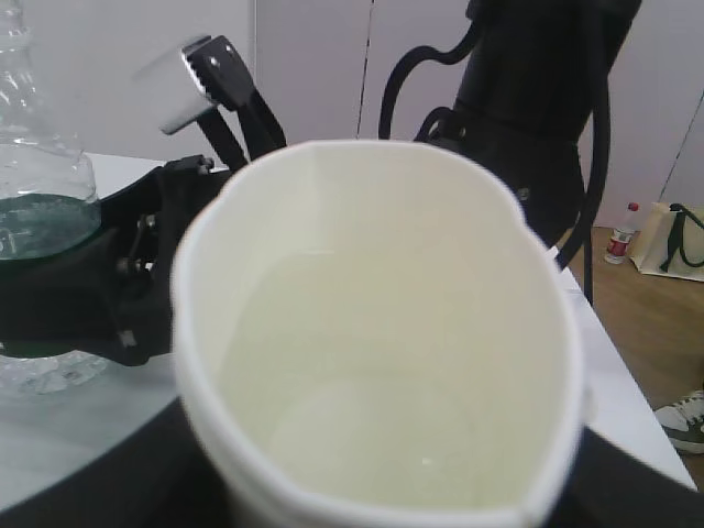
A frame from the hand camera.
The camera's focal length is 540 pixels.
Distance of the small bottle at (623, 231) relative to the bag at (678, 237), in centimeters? about 17cm
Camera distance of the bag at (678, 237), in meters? about 1.74m
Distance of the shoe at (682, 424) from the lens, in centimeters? about 110cm
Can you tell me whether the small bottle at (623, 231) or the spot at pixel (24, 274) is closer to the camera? the spot at pixel (24, 274)
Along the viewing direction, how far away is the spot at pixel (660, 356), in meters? about 1.39m
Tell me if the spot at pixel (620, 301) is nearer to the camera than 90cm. no
